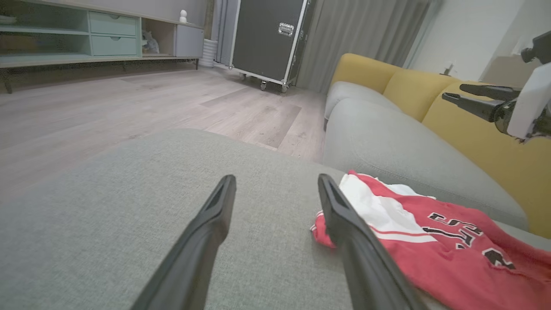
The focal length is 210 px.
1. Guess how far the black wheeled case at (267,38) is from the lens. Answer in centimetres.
228.5
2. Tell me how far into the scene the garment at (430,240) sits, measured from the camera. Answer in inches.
10.0
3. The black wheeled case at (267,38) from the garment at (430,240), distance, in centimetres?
252.9
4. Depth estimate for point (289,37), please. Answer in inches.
88.0
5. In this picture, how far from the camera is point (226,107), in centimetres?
169.2
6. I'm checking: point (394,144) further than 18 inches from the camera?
yep
